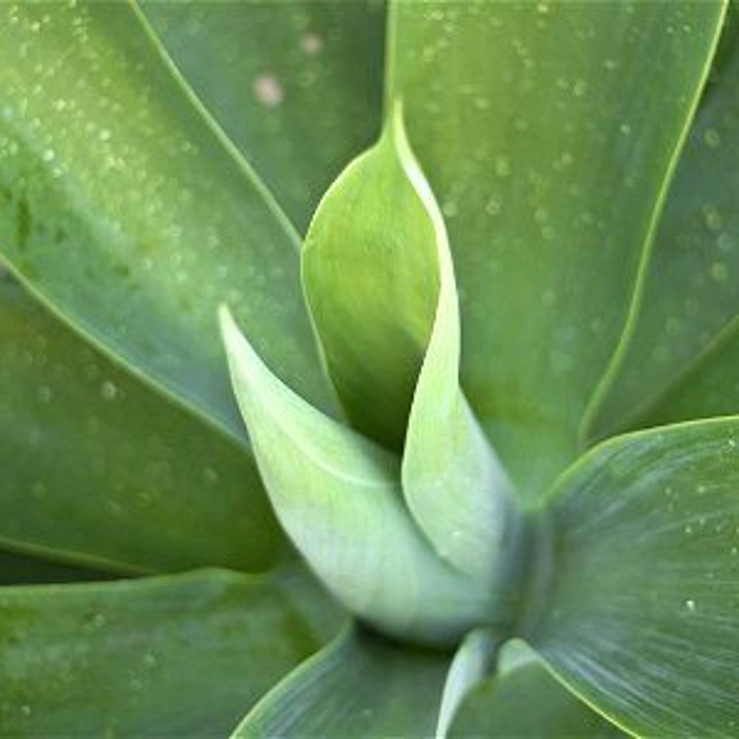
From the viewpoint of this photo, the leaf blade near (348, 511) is 0.734 m away.
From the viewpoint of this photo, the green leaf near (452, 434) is 0.734 m away.
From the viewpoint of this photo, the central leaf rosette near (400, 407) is 0.784 m away.
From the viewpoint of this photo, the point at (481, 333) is 0.849 m away.
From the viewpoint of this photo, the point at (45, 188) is 0.836 m away.
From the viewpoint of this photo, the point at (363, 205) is 0.705 m away.
